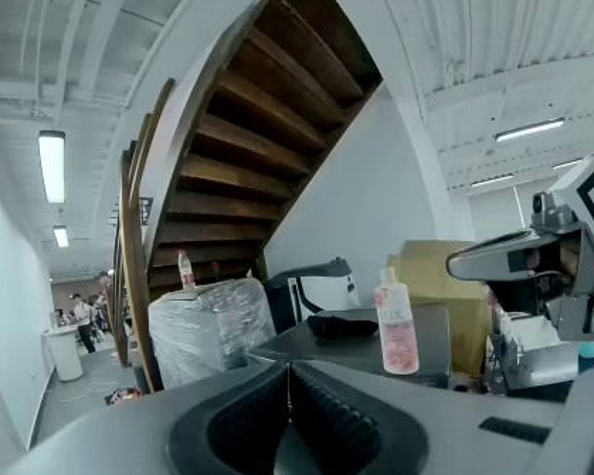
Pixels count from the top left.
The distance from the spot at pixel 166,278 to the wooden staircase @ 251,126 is 140 centimetres.
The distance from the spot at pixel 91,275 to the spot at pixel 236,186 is 467 centimetres.
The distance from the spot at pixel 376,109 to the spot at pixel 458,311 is 169 centimetres.
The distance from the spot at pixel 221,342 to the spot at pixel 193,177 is 97 centimetres.
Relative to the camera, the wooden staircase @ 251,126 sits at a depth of 135 centimetres.
